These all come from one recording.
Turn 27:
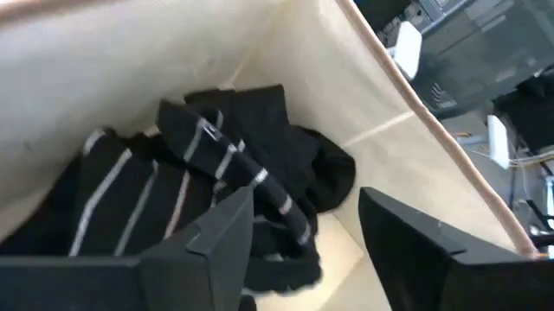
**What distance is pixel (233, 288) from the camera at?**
3.5 in.

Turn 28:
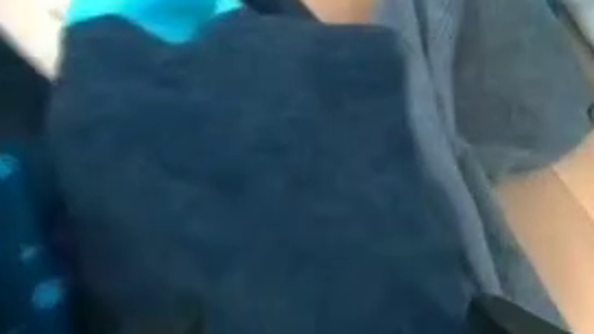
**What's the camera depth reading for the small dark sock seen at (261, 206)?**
5.6 in.

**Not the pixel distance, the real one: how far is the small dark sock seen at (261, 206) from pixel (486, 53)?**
3.3 in.

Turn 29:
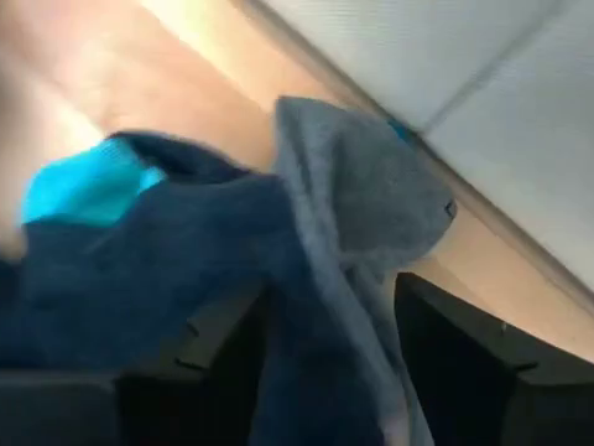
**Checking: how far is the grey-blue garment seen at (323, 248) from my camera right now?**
4.7 in.

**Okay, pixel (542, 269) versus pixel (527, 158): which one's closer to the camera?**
Pixel (527, 158).

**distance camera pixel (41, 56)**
6.0 in.

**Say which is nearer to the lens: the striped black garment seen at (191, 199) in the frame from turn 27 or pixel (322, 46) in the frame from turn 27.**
The striped black garment seen at (191, 199) in the frame from turn 27.

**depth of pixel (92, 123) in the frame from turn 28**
5.5 in.

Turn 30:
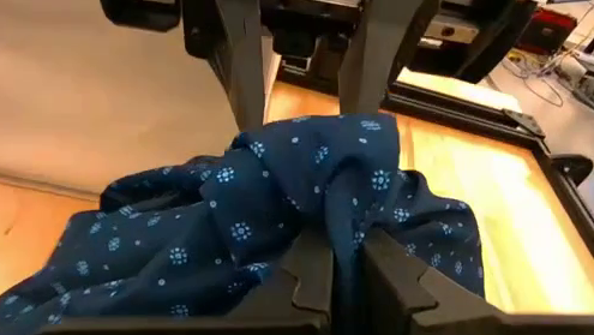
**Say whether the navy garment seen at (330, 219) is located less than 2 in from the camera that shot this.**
Nope.

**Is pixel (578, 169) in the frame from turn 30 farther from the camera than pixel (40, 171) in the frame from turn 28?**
Yep.

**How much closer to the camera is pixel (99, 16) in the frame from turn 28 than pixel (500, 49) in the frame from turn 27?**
47.8 in.

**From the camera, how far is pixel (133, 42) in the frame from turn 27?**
6.2 in.

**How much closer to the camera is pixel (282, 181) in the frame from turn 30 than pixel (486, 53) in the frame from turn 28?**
3.7 in.

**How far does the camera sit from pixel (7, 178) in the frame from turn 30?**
14.1 in.

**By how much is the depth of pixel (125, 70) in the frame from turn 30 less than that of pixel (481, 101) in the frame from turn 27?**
47.6 in.

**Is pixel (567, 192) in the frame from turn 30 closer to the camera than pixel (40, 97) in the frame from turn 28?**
Nope.

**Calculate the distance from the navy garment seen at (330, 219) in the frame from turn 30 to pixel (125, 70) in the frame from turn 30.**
9.7 in.

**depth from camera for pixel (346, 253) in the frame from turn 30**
3.3 in.

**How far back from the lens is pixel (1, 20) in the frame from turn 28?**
7.1 in.

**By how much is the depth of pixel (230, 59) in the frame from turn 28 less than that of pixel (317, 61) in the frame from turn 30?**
17.5 in.

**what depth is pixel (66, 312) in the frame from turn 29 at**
4.2 in.

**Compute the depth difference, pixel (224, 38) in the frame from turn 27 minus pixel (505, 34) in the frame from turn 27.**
-43.6 in.

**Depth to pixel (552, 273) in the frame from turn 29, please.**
6.4 in.

